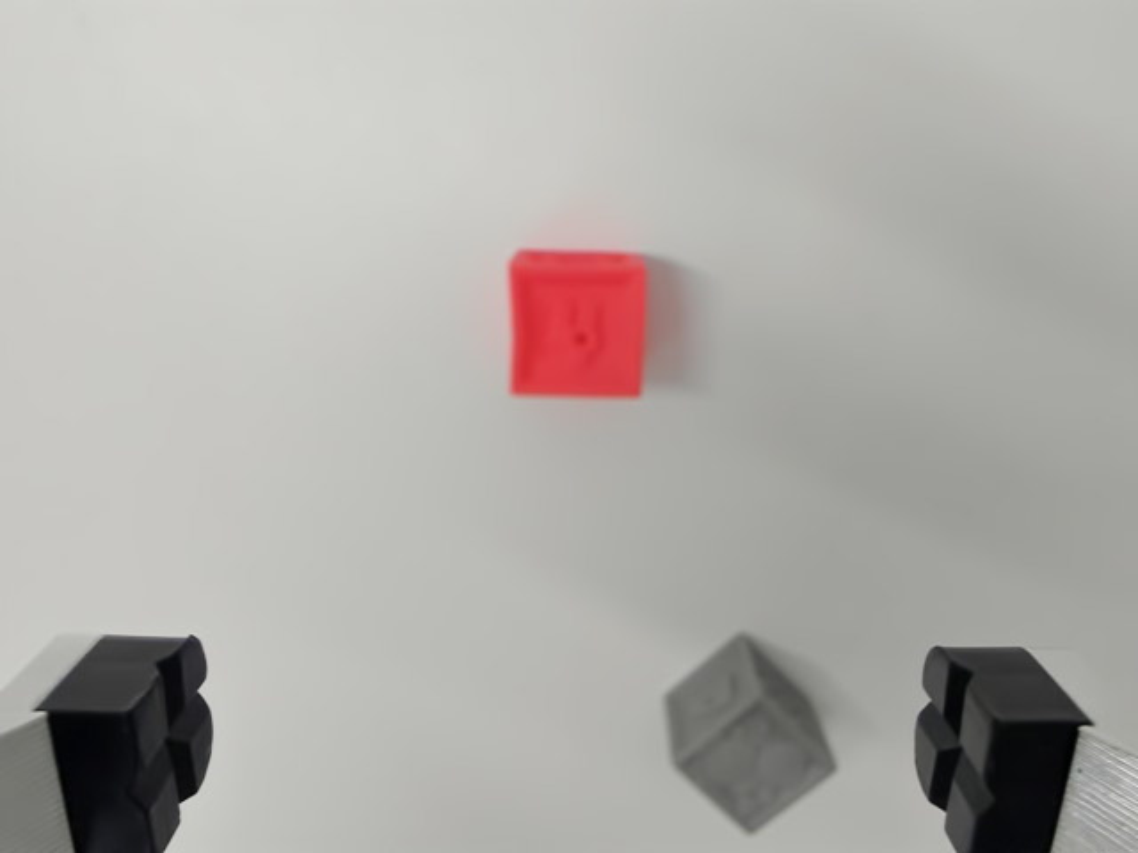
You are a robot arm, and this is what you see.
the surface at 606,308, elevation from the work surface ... 48 mm
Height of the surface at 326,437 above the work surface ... 0 mm
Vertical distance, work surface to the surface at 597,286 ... 49 mm
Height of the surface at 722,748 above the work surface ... 54 mm
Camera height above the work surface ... 406 mm
